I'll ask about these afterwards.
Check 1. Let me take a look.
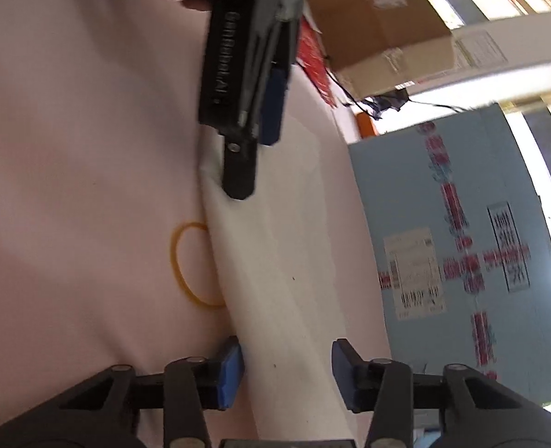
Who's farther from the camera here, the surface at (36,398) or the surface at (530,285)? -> the surface at (530,285)
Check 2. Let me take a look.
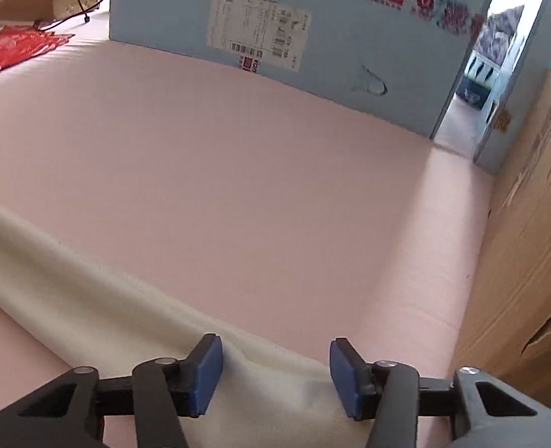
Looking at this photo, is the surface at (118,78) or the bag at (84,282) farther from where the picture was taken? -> the surface at (118,78)
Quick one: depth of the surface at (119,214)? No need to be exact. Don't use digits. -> two hundred twenty-five millimetres
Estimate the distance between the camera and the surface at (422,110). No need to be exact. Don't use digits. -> three hundred seventy-four millimetres
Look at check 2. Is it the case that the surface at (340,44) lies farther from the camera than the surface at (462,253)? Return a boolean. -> true
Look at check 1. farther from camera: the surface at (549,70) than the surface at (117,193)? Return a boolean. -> true
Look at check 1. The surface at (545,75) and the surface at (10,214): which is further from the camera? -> the surface at (545,75)
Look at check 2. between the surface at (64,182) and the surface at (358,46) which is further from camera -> the surface at (358,46)
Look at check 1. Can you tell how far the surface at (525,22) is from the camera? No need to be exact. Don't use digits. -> one thousand five hundred seventy-four millimetres
